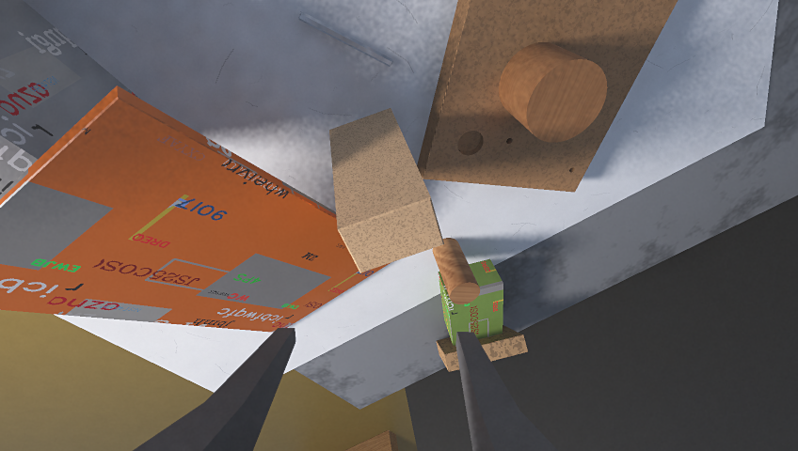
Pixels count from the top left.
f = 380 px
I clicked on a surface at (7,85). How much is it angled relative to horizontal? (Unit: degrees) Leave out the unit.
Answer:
90
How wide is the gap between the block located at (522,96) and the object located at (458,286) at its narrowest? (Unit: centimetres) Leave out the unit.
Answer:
7
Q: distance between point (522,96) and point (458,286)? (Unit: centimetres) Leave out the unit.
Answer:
15
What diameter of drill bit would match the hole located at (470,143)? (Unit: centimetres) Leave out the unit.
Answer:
2
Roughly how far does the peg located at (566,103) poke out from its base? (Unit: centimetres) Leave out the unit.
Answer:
4
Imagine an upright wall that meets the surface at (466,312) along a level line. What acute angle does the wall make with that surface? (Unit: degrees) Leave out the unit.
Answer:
90
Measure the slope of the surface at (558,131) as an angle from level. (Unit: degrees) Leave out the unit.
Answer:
0
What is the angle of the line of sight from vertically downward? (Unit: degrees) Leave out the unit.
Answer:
39
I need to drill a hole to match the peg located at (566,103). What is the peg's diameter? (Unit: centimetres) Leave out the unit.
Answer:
5
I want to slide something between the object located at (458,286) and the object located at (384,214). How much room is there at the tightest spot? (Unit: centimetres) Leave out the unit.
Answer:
10
